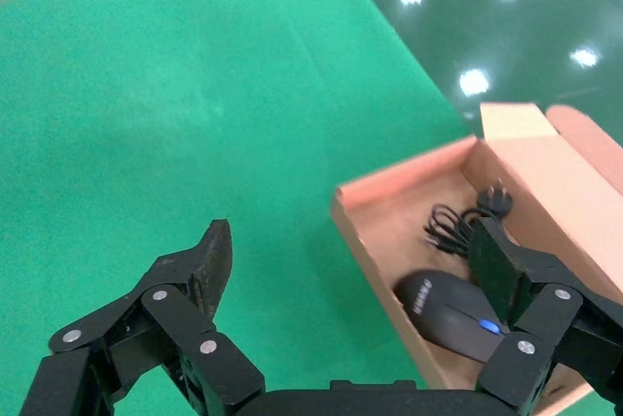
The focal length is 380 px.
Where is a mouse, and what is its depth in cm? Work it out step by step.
Location: (445, 313)
Endpoints: (434, 343), (465, 280)
Span in the image = √((465 - 434)² + (343 - 280)²) = 70 px
True span ≈ 6.1 cm
Depth = focal length · true span / span in the image = 380 · 6.1 / 70 = 33.1 cm
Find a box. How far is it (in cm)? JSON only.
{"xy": [392, 177], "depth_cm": 36.1}
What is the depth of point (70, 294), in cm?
31.1
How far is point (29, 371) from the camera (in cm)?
27.9
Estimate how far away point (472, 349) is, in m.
0.304
